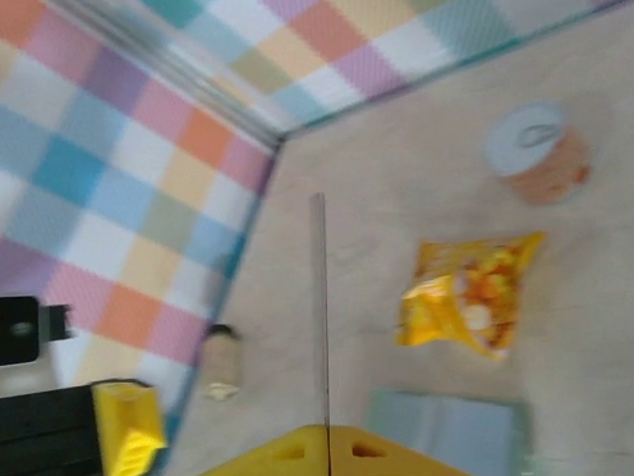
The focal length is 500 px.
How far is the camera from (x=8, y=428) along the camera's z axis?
0.27 m

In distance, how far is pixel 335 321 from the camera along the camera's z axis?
61.5 centimetres

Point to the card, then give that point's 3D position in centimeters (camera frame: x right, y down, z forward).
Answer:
(321, 316), at (0.6, 10.1, 63.9)

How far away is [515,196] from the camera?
49.8 cm

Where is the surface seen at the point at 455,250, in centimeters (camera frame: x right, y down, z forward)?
(12.5, 1.1, 45.0)

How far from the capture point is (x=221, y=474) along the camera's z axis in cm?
7.1

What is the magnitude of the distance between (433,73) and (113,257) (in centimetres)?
57.5

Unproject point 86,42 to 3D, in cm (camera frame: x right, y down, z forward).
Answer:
(-37.2, -31.4, 82.6)

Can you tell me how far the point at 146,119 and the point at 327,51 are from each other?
34.1 cm

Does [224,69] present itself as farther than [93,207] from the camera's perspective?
Yes

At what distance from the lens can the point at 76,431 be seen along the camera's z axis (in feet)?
0.95

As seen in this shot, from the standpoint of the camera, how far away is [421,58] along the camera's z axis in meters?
0.71

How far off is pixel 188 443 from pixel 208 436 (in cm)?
6.2

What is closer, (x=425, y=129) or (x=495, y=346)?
(x=495, y=346)

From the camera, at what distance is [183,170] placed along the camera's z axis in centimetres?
91.3

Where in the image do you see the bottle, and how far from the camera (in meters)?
[221, 364], 0.710 meters

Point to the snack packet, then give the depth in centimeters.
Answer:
[468,292], 40.9 centimeters

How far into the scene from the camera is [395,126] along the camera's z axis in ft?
2.34

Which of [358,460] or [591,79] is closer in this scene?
[358,460]

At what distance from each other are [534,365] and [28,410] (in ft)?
1.19
